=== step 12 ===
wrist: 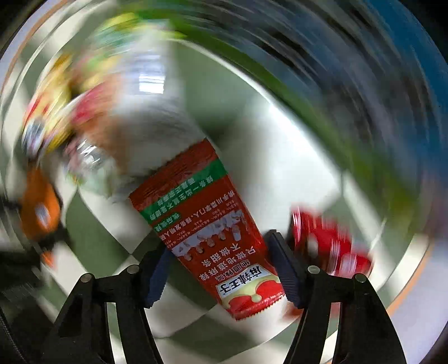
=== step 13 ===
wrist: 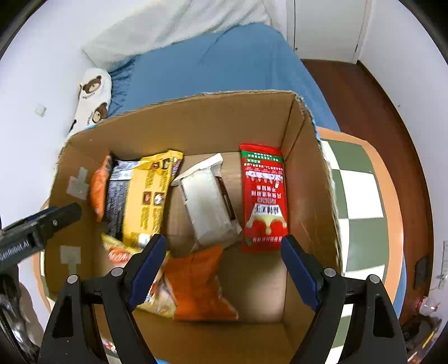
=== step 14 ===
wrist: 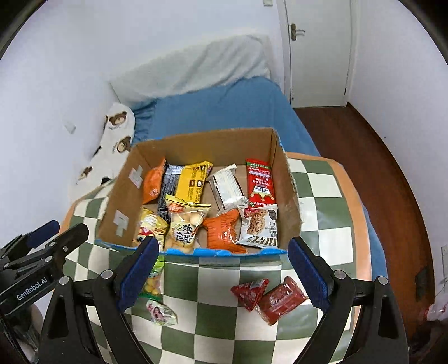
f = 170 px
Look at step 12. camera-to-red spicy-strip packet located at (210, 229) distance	9 cm.
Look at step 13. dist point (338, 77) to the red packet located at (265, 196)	173 cm.
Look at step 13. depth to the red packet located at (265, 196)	20 cm.
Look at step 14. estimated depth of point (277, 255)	22 cm.
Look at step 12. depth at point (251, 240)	10 cm.
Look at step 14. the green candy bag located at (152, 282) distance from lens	30 cm.
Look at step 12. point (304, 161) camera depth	10 cm.
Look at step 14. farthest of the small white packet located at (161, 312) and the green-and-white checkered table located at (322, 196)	The green-and-white checkered table.
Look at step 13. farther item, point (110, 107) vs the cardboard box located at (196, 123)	Point (110, 107).
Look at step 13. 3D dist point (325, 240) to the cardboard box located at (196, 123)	18 cm.
